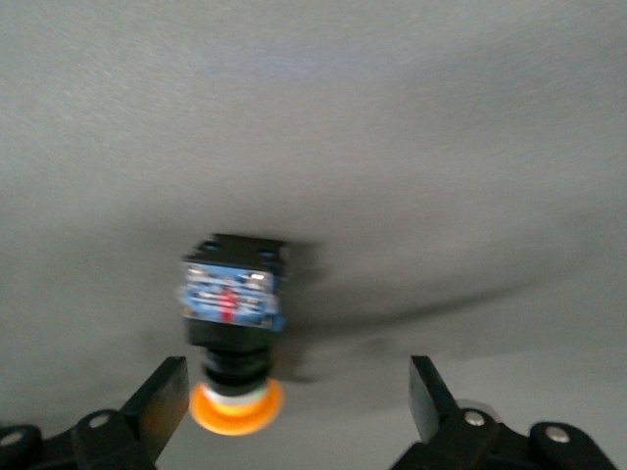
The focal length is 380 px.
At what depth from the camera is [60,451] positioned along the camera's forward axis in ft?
0.328

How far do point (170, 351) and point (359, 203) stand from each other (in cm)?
12.3

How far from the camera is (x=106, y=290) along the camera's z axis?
0.595ft

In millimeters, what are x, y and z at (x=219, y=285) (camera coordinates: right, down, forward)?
(-36, 18, 142)

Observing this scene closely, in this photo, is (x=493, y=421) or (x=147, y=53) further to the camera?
(x=147, y=53)

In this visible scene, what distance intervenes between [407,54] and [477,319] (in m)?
0.111

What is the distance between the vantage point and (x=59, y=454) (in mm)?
100

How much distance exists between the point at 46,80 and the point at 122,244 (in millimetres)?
71

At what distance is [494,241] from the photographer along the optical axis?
149 millimetres

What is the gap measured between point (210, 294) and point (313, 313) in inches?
1.98

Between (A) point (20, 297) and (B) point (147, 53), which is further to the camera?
(A) point (20, 297)

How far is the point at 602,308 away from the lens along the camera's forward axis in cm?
15.5

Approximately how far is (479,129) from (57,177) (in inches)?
6.76

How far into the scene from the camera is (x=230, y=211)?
0.519 feet

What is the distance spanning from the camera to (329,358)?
0.181 metres

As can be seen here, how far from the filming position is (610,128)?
0.423 ft

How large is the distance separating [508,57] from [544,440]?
115 millimetres

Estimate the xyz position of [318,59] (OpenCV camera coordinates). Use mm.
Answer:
(1, -62, 132)

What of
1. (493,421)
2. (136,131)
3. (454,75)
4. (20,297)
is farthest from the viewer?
(20,297)

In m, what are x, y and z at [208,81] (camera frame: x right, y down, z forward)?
(-0.040, -0.057, 0.139)

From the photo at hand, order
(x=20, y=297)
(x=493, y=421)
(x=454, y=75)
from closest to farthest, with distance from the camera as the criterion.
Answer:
(x=493, y=421)
(x=454, y=75)
(x=20, y=297)

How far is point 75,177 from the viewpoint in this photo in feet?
0.526

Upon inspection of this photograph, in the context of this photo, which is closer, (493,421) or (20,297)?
(493,421)
